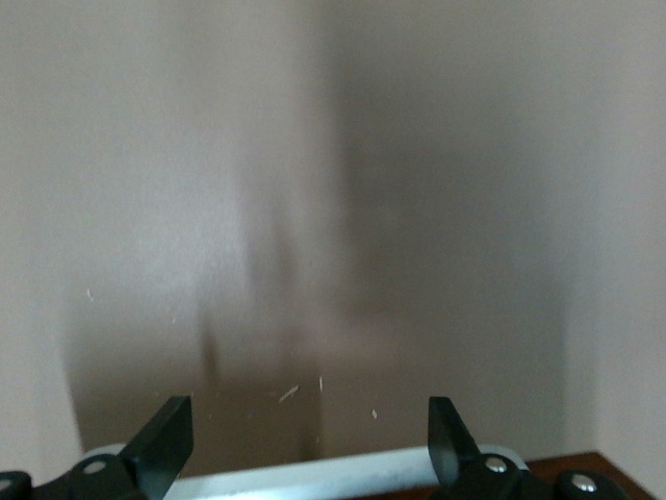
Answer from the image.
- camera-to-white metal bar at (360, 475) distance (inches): 7.1
